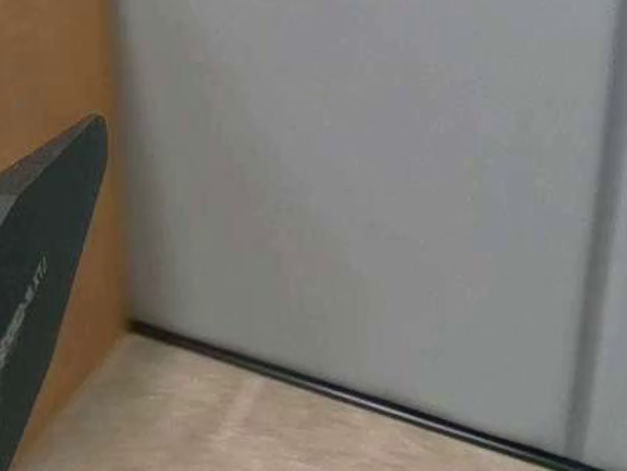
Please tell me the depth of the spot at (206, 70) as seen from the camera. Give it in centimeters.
79.6 cm or so.

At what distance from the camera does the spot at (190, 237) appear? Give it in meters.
That's 0.882 m.

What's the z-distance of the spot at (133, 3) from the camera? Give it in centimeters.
It's 80.1 cm away.

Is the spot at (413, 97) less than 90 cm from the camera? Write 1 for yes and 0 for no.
1

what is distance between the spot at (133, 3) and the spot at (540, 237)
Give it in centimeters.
I'd say 48.1 cm.

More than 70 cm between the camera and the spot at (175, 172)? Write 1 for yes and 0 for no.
1

